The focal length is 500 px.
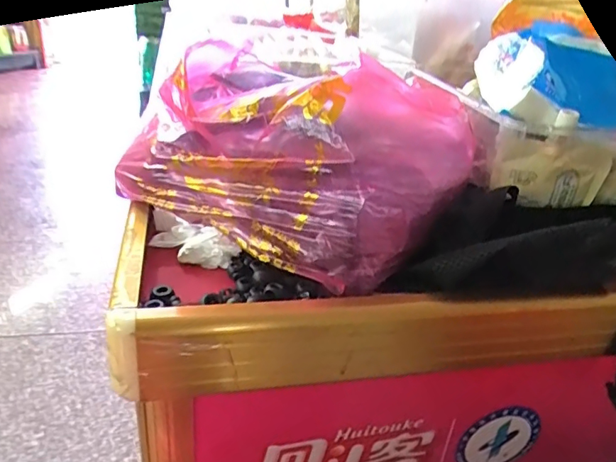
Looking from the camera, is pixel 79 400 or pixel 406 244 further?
pixel 79 400

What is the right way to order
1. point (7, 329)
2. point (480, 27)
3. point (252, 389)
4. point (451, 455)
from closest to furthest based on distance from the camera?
1. point (252, 389)
2. point (451, 455)
3. point (480, 27)
4. point (7, 329)

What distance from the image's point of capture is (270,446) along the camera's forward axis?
424 millimetres

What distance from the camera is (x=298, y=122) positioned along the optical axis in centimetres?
35.6

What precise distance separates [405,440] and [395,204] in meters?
0.233

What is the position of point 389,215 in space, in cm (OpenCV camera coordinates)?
(6.2, -1.2, 37.9)

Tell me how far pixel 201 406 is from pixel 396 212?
20.6 centimetres

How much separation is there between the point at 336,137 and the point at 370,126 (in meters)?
0.045

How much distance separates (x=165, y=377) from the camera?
0.341 meters

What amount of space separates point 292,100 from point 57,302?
1.425 metres

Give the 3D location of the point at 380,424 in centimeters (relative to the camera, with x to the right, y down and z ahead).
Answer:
(6.5, 17.3, 44.4)

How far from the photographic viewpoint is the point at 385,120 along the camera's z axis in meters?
0.391

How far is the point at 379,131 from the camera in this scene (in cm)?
38.7

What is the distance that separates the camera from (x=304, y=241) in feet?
1.279

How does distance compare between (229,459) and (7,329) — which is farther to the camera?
(7,329)

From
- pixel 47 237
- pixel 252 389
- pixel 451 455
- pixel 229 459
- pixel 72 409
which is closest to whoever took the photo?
pixel 252 389

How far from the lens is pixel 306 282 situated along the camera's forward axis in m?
0.397

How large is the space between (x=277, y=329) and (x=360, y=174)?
4.92 inches

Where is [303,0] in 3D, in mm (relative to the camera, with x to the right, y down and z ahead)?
(-14, -683, 1471)

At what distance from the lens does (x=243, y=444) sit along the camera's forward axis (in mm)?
414

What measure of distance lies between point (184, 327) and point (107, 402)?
0.974m

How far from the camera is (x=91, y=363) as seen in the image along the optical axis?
128.6 centimetres
